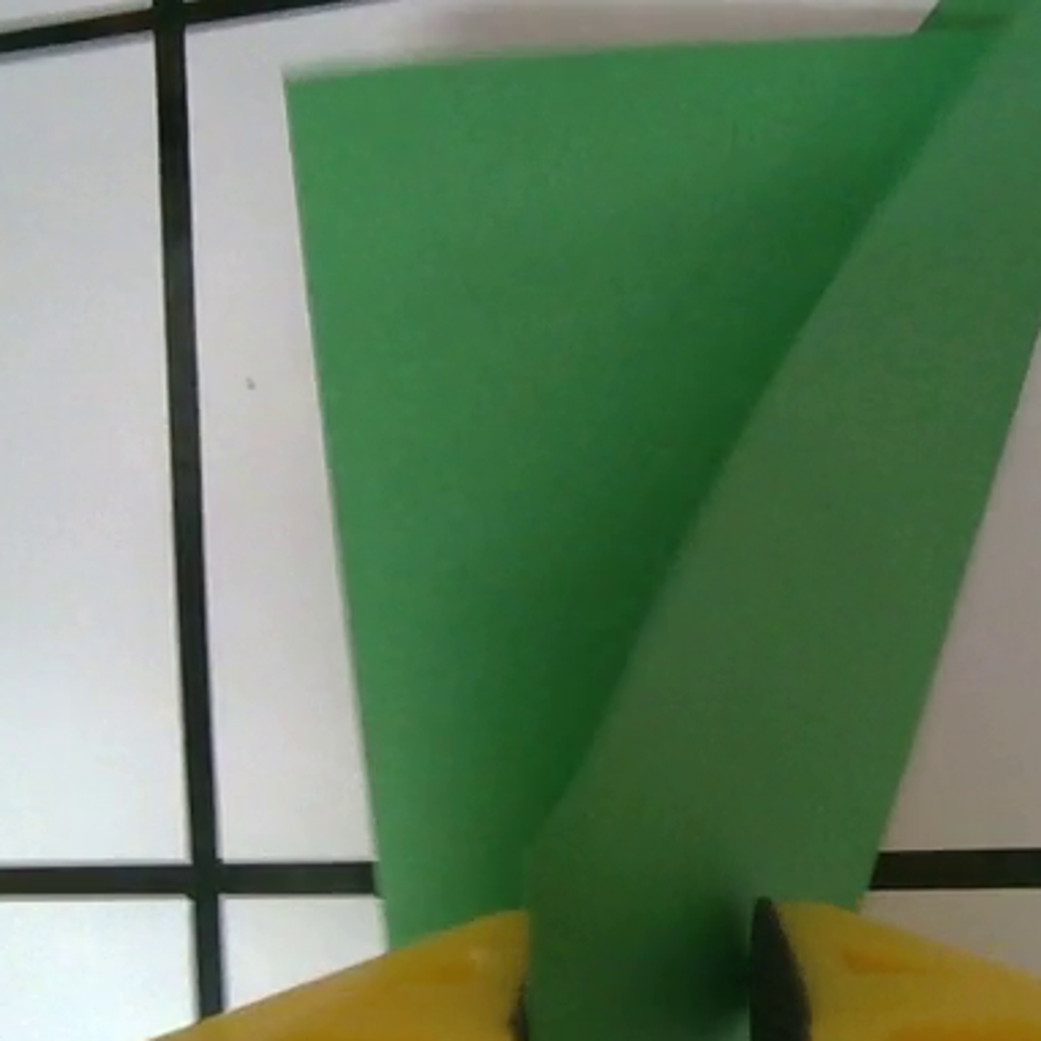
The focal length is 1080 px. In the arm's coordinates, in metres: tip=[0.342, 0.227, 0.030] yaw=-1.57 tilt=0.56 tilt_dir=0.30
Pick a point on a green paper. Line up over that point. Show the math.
Green paper: pixel (737, 780)
Spot straight below the gripper: (667, 952)
Error right in the picture ≈ 0.006 m
Error up in the picture ≈ 0.015 m
Picture right, in the arm's axes = (cos(yaw), sin(yaw)) = (cos(-1.57), sin(-1.57)) = (0.001, -1.000)
Picture up, in the arm's axes = (-sin(yaw), cos(yaw)) = (1.000, 0.001)
Move = error right * picture right + error up * picture up = 0.006 * (0.001, -1.000) + 0.015 * (1.000, 0.001) = (0.015, -0.006) m
New position = tip + move = (0.342, 0.227) + (0.015, -0.006) = (0.357, 0.221) m
Length of the move = sqrt(0.015^2 + (-0.006)^2) = 0.016 m
Already lined up (within 0.02 m)? 0.016 < 0.02, so yes
